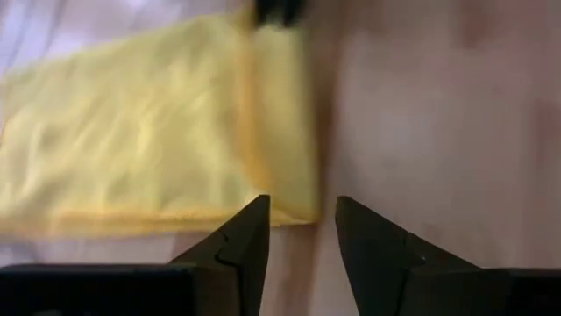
Which of the spot at x=223, y=16 and the spot at x=543, y=91 is at the front, depth-wise?

Pretty sure it's the spot at x=543, y=91.

What's the spatial distance between the spot at x=484, y=168 and the spot at x=158, y=248? Use centimetres.

It's about 18.1 centimetres.

How far from the camera would you say the spot at x=484, y=168 is? Use centimetres.

I'd estimate 13.0 centimetres.

